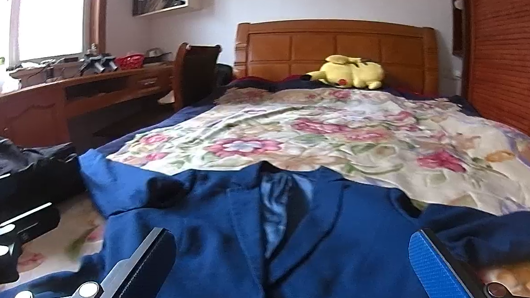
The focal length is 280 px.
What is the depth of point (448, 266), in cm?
7.9
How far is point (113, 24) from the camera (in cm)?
159.4
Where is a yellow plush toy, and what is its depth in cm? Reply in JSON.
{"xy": [343, 72], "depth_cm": 159.0}
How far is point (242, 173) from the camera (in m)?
0.518
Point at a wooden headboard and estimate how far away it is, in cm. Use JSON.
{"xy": [277, 50], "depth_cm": 183.4}
